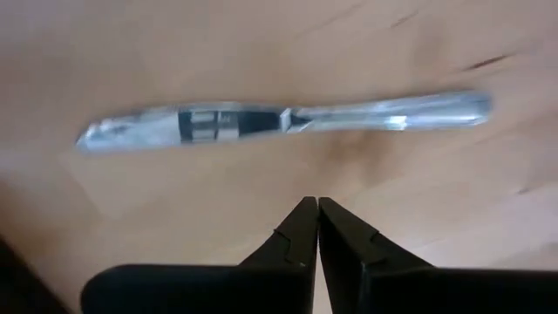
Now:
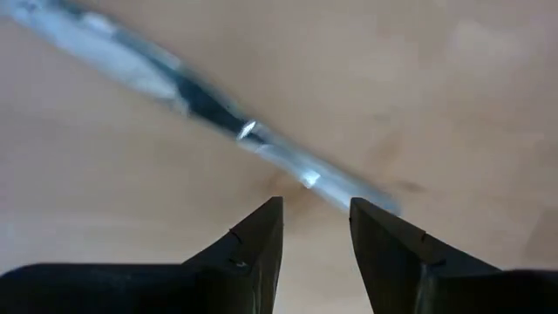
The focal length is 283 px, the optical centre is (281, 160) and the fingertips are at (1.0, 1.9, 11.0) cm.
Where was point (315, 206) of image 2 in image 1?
[392, 142]
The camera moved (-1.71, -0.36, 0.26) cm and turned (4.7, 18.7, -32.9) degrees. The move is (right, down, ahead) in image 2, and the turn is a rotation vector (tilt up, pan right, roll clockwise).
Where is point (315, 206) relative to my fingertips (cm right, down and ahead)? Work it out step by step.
Match in image 1: (392, 142)
Lens distortion: small
With the camera's turn undone = (392, 142) rotated by (-4.7, -18.7, 32.9) degrees = (286, 199)
Disparity in x = 286 − 315 = -29 px
Pixels from centre = 286 − 281 = 5 px
Depth = (focal length × move right − pixels from centre × move ahead) ÷ disparity = (283 × (-1.71) − 5 × 0.26) ÷ (-29) = (-483.93 − 1.3) ÷ (-29) = -485.23 ÷ (-29) = 16.7 cm
Right of the camera = (x − centre x) × depth ÷ focal length = (315 − 281) × 16.7 ÷ 283 = 2.0 cm
Down from the camera = (y − centre y) × depth ÷ focal length = (206 − 160) × 16.7 ÷ 283 = 2.7 cm
From the fingertips = (right, down, depth) − fingertips = (2.0, 2.7, 16.7) − (1.0, 1.9, 11.0) = (1.0, 0.8, 5.7) cm
Between the fingers? no
